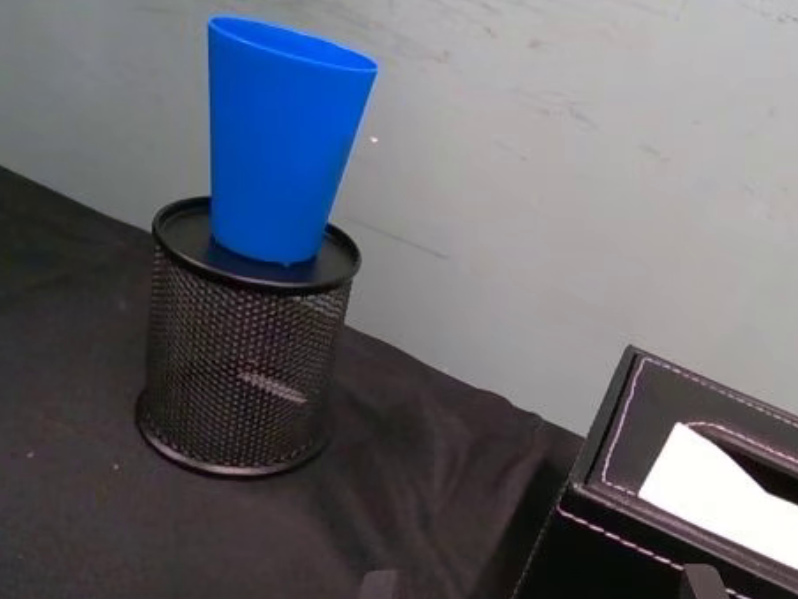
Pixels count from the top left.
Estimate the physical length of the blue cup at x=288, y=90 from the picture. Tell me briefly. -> About 3.7 inches, I think.
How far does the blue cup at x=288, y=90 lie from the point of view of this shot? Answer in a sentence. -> Its depth is about 9.4 inches.
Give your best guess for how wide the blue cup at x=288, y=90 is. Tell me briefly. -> 2.0 inches wide.
